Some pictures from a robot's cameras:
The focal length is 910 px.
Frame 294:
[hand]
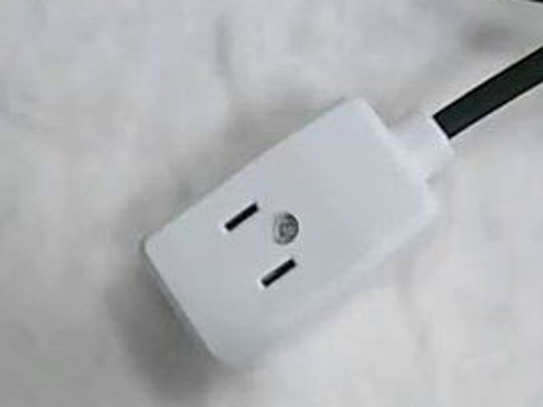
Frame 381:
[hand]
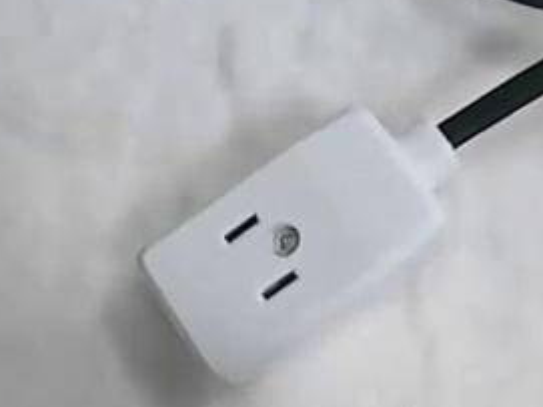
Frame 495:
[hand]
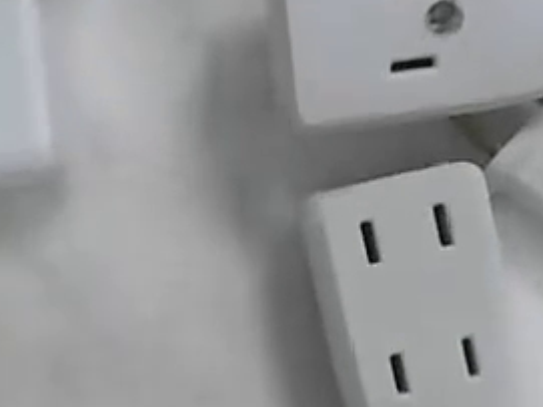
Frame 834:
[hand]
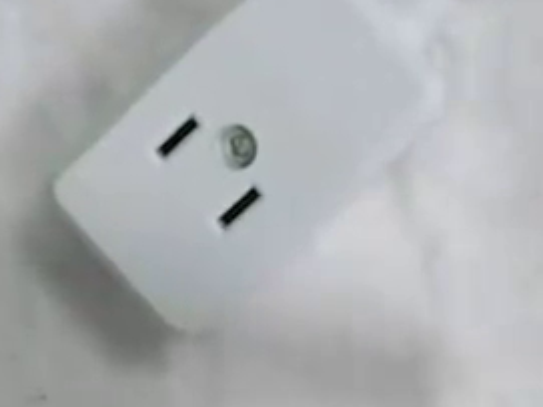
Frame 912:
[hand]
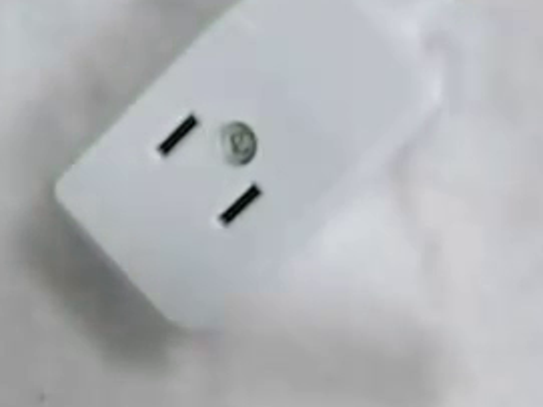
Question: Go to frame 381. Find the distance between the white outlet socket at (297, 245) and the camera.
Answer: It's 137 millimeters away.

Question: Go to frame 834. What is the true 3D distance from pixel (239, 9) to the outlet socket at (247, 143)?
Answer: roughly 15 millimeters

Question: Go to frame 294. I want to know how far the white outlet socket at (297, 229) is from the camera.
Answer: Depth: 140 millimeters.

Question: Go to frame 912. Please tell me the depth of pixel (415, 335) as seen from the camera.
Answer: Depth: 123 millimeters.

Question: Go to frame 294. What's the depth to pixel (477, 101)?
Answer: 145 millimeters or so.

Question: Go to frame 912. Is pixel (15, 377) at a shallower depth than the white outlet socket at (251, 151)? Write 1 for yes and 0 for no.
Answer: 0

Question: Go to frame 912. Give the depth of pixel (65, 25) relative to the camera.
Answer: 121 millimeters or so.

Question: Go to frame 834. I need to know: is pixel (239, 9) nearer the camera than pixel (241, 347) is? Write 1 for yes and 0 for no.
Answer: 1

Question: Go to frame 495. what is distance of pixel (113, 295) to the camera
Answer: About 147 millimeters from the camera.

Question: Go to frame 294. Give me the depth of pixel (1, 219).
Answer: It's 163 millimeters away.

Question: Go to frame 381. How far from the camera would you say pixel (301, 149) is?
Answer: Close to 139 millimeters.

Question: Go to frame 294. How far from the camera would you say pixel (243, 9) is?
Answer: I'd estimate 164 millimeters.

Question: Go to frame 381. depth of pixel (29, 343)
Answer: I'd say 157 millimeters.

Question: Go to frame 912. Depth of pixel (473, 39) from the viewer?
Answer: Roughly 118 millimeters from the viewpoint.

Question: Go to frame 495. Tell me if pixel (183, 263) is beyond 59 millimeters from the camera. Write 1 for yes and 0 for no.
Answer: 1

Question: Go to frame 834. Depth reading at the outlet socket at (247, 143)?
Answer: It's about 104 millimeters away.

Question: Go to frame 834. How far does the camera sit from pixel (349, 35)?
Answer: It's about 102 millimeters away.

